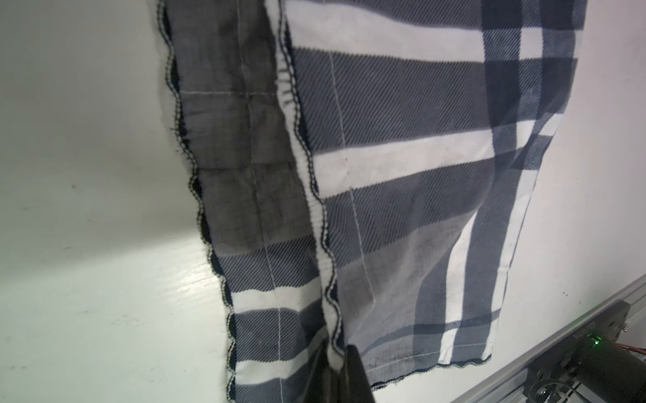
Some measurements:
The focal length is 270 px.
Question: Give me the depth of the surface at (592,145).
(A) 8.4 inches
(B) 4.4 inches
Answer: A

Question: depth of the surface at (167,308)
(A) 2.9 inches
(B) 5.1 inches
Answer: B

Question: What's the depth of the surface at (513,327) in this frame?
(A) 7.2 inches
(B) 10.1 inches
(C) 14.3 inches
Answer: B

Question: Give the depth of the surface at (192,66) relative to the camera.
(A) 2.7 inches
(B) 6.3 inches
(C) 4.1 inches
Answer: C

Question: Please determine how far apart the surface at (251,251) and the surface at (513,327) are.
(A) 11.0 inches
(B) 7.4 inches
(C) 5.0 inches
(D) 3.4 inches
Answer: A

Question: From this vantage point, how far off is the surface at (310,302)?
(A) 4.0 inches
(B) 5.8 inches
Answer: B

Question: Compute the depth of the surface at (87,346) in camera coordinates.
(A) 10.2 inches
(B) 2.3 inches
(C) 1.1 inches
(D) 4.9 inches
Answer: D

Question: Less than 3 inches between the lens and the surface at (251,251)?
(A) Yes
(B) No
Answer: B

